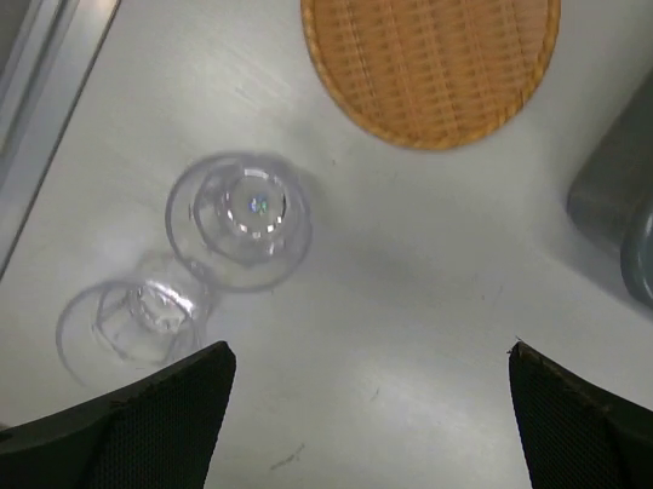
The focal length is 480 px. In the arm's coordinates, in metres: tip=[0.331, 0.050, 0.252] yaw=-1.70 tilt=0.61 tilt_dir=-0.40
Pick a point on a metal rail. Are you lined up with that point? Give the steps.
Metal rail: at (49, 73)
Spot straight below the gripper: (325, 228)
Offset right in the image ≈ -0.183 m
Offset up in the image ≈ 0.109 m
Image right, in the arm's axes = (cos(yaw), sin(yaw)) = (cos(-1.70), sin(-1.70)) = (-0.129, -0.992)
Image up, in the arm's axes = (-sin(yaw), cos(yaw)) = (0.992, -0.129)
Move = offset right × image right + offset up × image up = -0.183 × (-0.129, -0.992) + 0.109 × (0.992, -0.129) = (0.132, 0.167) m
New position = tip + move = (0.331, 0.050) + (0.132, 0.167) = (0.463, 0.217) m
Distance to move = √(0.132² + 0.167²) = 0.213 m
Lined up (within 0.02 m)? 0.213 ≥ 0.02, so no
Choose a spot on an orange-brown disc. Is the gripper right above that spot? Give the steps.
Orange-brown disc: at (430, 61)
Spot straight below the gripper: (325, 228)
Offset right in the image ≈ 0.075 m
Offset up in the image ≈ 0.121 m
Image right, in the arm's axes = (cos(yaw), sin(yaw)) = (cos(-1.70), sin(-1.70)) = (-0.129, -0.992)
Image up, in the arm's axes = (-sin(yaw), cos(yaw)) = (0.992, -0.129)
Move = offset right × image right + offset up × image up = 0.075 × (-0.129, -0.992) + 0.121 × (0.992, -0.129) = (0.110, -0.090) m
New position = tip + move = (0.331, 0.050) + (0.110, -0.090) = (0.441, -0.040) m
Distance to move = √(0.110² + (-0.090)²) = 0.142 m
Lined up (within 0.02 m)? 0.142 ≥ 0.02, so no
